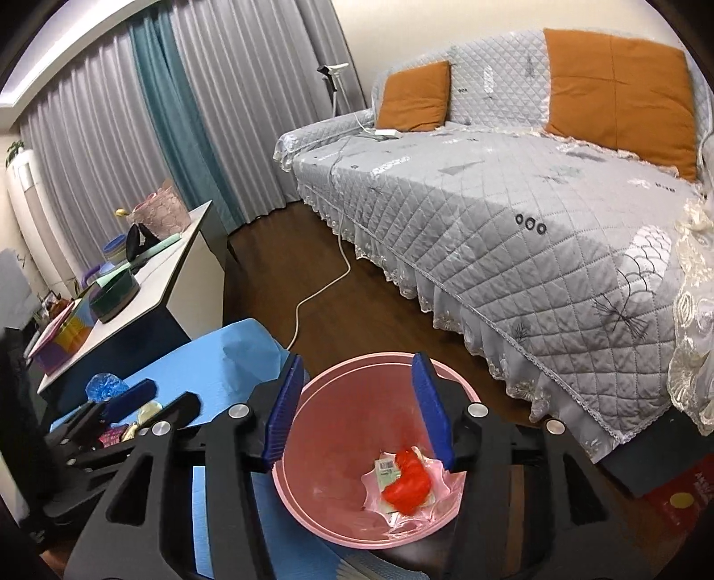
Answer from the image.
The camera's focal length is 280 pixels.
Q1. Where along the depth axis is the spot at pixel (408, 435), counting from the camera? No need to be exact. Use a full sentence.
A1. The camera is separated from the spot at pixel (408, 435) by 0.43 meters.

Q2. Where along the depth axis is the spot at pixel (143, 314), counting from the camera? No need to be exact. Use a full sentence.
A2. The camera is separated from the spot at pixel (143, 314) by 0.39 meters.

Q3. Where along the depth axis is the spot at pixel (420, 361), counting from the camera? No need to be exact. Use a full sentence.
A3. The camera is separated from the spot at pixel (420, 361) by 0.11 meters.

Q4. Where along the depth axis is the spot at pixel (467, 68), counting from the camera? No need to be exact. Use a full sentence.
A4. The camera is separated from the spot at pixel (467, 68) by 0.80 meters.

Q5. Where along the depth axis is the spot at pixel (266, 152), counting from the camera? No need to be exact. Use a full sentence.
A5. The camera is separated from the spot at pixel (266, 152) by 1.88 meters.

